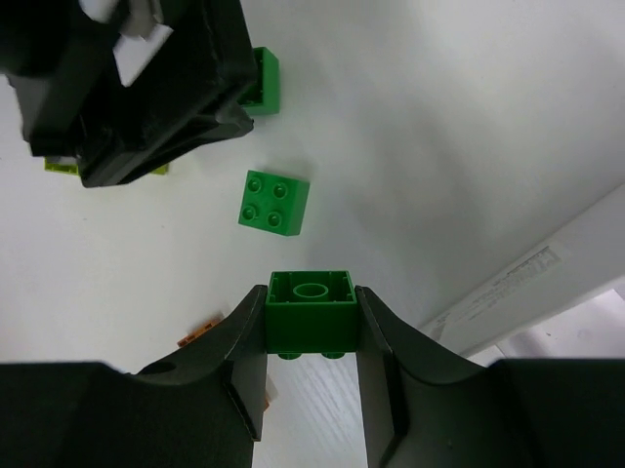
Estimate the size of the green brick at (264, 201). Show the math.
Actual size ≈ 3.5 cm
Endpoints: (243, 197), (304, 210)
Apparent size = √((304 - 243)² + (210 - 197)²) = 62 px
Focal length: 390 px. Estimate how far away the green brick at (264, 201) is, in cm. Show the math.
Depth = focal length × actual size / apparent size = 390 × 3.5 / 62 = 22.0 cm
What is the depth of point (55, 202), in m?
0.288
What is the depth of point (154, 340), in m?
0.265
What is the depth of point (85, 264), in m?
0.281
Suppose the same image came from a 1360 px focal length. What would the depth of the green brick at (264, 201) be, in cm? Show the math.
Depth = focal length × actual size / apparent size = 1360 × 3.5 / 62 = 76.8 cm
